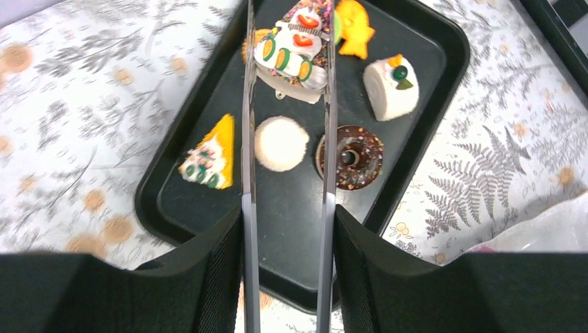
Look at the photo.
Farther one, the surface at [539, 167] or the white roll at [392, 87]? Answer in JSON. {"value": "surface at [539, 167]"}
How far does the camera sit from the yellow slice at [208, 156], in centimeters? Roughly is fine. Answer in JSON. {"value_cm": 28}
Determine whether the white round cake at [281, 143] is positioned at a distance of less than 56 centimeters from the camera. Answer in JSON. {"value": true}
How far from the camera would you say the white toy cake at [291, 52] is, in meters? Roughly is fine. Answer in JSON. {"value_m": 0.17}
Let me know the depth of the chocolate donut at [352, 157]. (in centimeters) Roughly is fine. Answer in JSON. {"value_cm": 32}
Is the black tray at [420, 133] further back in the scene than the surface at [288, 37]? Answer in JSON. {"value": true}
